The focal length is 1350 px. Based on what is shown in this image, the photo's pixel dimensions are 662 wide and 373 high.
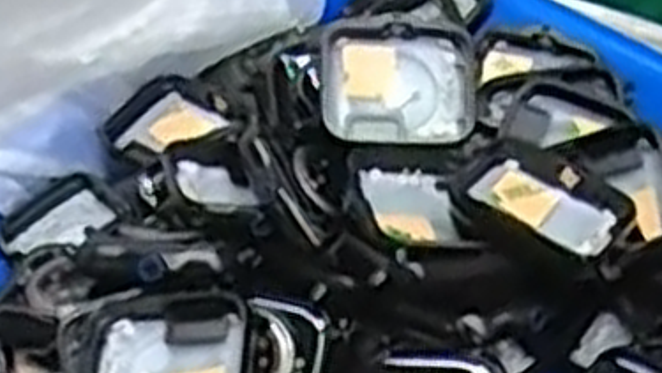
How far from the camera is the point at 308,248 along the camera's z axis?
1.146ft

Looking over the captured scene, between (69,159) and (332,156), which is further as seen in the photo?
(69,159)

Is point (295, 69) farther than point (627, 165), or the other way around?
point (295, 69)

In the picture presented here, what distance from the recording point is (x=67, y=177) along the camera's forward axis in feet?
1.341

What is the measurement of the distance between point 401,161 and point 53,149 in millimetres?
113

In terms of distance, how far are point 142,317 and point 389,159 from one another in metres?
0.078

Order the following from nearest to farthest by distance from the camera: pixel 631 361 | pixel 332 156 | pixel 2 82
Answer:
pixel 631 361 < pixel 332 156 < pixel 2 82

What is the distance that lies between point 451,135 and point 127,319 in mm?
102

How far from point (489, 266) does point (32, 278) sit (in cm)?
12.6

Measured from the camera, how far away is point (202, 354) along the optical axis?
338mm

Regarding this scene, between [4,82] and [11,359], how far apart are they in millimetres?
90

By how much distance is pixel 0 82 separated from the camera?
407 millimetres

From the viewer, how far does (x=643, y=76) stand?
41.6 cm

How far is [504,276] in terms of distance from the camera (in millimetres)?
331

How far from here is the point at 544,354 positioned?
0.350 m

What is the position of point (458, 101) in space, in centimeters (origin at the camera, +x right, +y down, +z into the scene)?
(3.6, -2.4, 37.5)

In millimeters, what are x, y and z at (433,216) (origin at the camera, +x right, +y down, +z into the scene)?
(27, 8, 358)

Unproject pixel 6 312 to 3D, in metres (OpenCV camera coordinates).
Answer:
(-0.087, 0.034, 0.366)

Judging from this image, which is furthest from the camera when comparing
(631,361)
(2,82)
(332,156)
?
(2,82)

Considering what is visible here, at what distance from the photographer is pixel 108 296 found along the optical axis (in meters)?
0.344

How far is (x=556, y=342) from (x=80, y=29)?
0.171 meters

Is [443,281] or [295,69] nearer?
[443,281]

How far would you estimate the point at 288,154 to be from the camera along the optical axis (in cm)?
35.8
